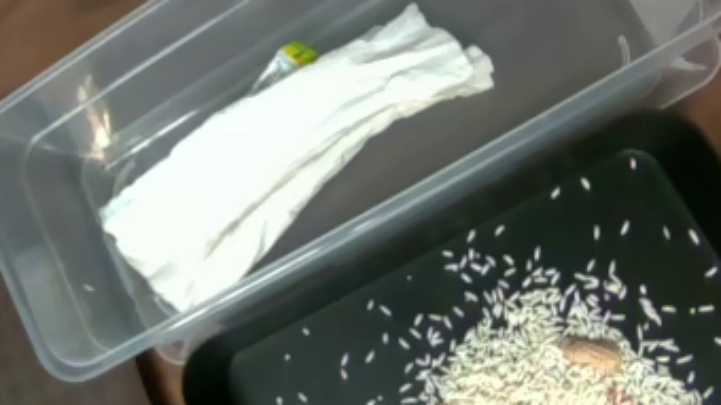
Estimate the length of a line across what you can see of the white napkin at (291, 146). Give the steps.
True size ≈ 19.6 cm
Edges: (134, 267), (445, 30)
Apparent size = sqrt((445 - 134)^2 + (267 - 30)^2) = 391 px
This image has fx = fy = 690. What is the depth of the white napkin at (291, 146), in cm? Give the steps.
Distance from the camera = focal length * true size / apparent size = 690 * 19.6 / 391 = 34.6 cm
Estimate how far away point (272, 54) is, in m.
0.362
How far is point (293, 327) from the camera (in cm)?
37.1
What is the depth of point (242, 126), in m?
0.341
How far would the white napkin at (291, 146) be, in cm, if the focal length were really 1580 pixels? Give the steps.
Distance from the camera = focal length * true size / apparent size = 1580 * 19.6 / 391 = 79.2 cm
